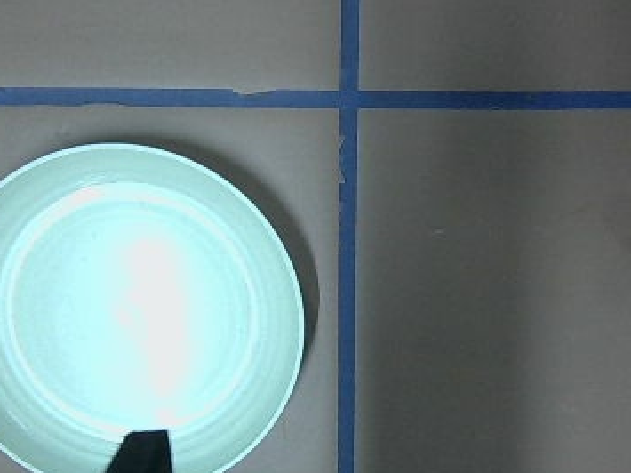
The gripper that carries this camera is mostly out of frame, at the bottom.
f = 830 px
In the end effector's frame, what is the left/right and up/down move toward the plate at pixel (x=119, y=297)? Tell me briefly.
Shift 0.153 metres left and 0.050 metres down.
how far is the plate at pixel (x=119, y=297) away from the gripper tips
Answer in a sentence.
The gap from the gripper tips to the plate at pixel (x=119, y=297) is around 0.339 metres.
